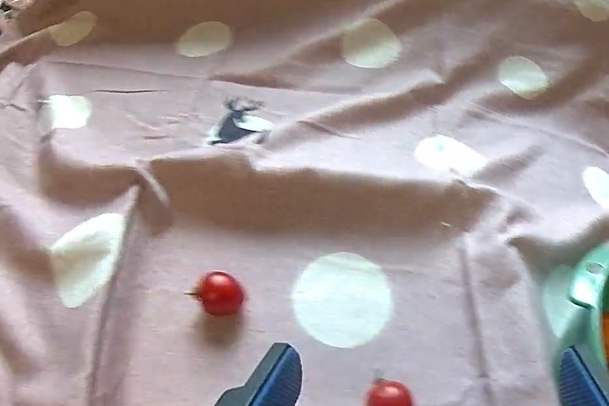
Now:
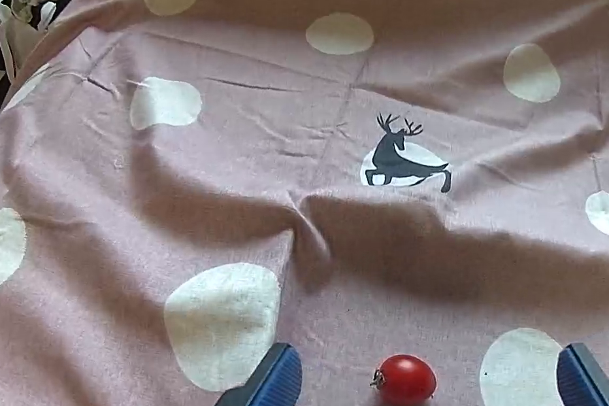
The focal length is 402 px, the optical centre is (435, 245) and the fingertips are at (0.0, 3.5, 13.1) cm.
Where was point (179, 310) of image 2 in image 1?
[58, 254]
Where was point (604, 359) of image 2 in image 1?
[429, 279]
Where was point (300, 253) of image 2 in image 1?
[145, 203]
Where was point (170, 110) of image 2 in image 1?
[66, 118]
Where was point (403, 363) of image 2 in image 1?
[215, 278]
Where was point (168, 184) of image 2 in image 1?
[59, 169]
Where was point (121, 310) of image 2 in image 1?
[25, 265]
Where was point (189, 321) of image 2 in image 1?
[65, 261]
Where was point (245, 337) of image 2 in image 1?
[99, 263]
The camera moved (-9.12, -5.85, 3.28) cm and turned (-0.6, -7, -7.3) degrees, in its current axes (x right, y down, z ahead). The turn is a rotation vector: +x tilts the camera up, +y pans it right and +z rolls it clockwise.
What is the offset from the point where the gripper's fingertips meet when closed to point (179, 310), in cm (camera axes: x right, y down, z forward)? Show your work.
Match in image 1: (58, 254)
Lens distortion: too large to triangulate
Depth by eye ≈ 16.9 cm
Right of the camera ≈ -12.8 cm
Down from the camera ≈ 3.3 cm
Offset = (right, down, depth) - fingertips = (-12.8, 3.3, 16.9) - (0.0, 3.5, 13.1) = (-12.8, -0.2, 3.8) cm
Between the fingers? no
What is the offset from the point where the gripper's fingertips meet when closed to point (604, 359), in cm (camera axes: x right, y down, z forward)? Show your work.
Match in image 1: (429, 279)
Lens distortion: too large to triangulate
Depth by eye ≈ 25.8 cm
Right of the camera ≈ 12.0 cm
Down from the camera ≈ 8.1 cm
Offset = (right, down, depth) - fingertips = (12.0, 8.1, 25.8) - (0.0, 3.5, 13.1) = (12.0, 4.6, 12.7) cm
Between the fingers? no
